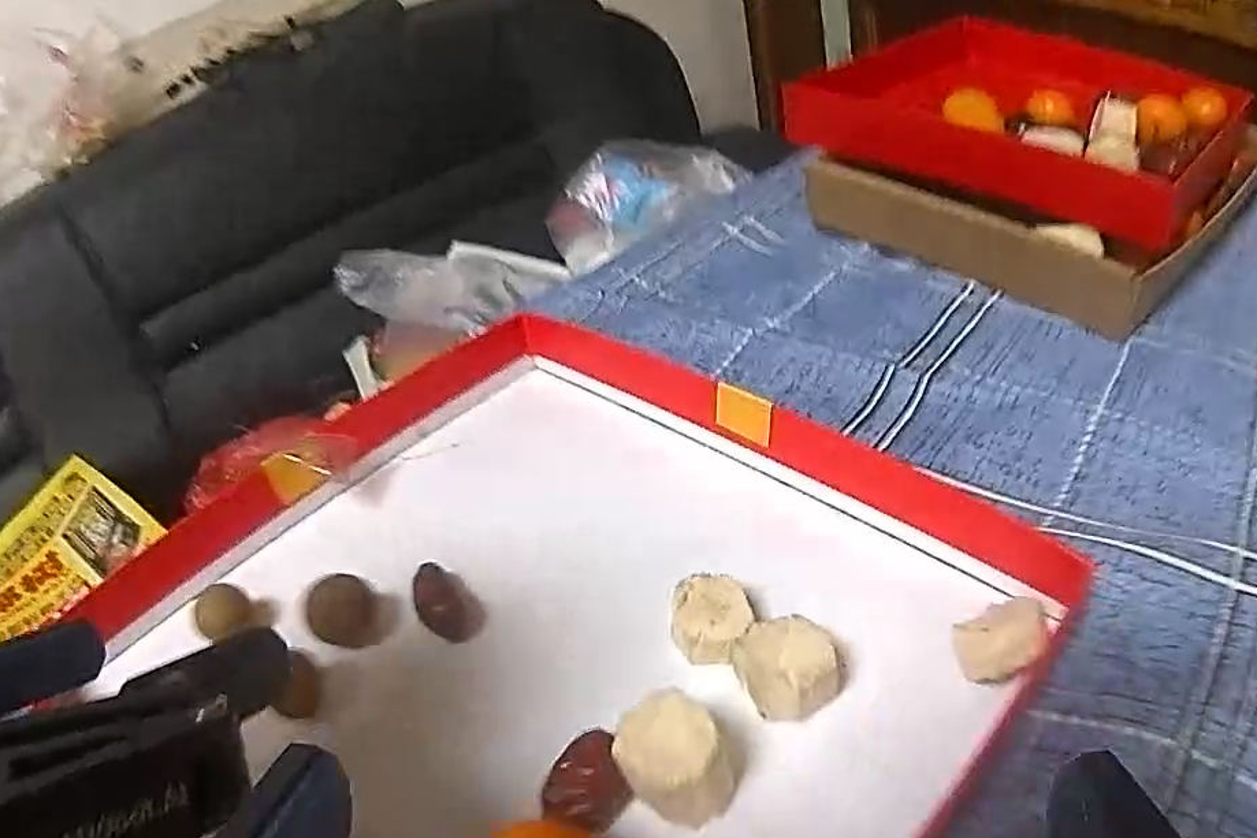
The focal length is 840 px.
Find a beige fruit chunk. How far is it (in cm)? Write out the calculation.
Pixel: (675, 752)
Edges: (632, 787), (720, 732)
Apparent size = sqrt((720 - 632)**2 + (787 - 732)**2) = 104 px
Actual size ~ 2.5 cm
Distance from the camera = focal length * actual size / apparent size = 840 * 2.5 / 104 = 20.2 cm
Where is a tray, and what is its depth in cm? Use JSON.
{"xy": [568, 469], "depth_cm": 31.9}
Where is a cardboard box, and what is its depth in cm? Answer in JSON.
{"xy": [978, 241], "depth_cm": 38.6}
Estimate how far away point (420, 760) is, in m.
0.228
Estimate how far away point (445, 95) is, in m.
1.018
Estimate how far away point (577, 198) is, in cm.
95.4
